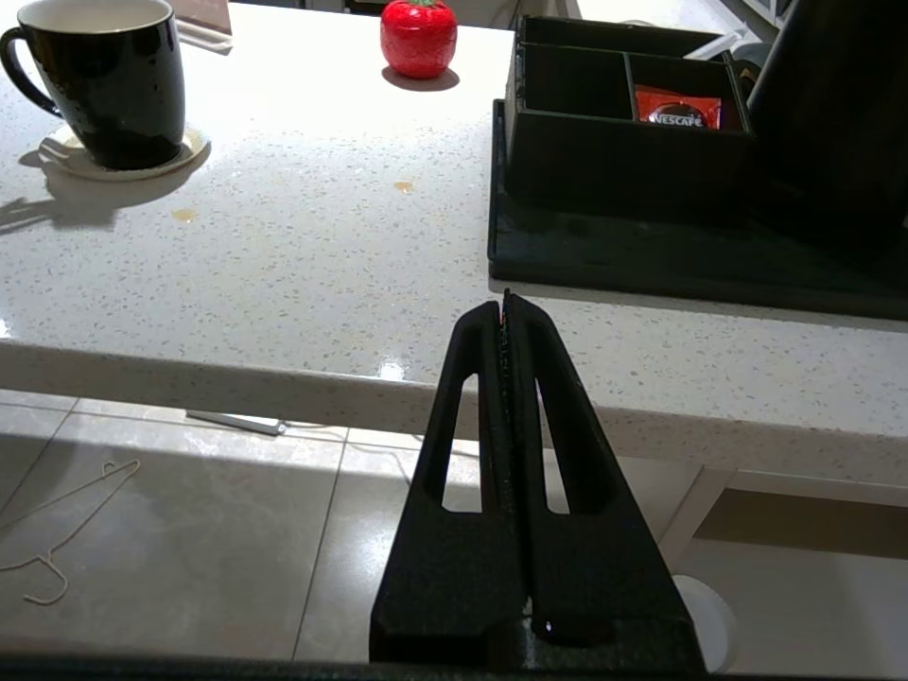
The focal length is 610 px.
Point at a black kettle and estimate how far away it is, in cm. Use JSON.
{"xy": [881, 72], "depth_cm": 35.9}
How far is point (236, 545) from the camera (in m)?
1.140
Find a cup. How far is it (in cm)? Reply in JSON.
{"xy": [103, 43], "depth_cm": 36.6}
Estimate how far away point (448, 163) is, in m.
0.470
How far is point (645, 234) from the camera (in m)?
0.410
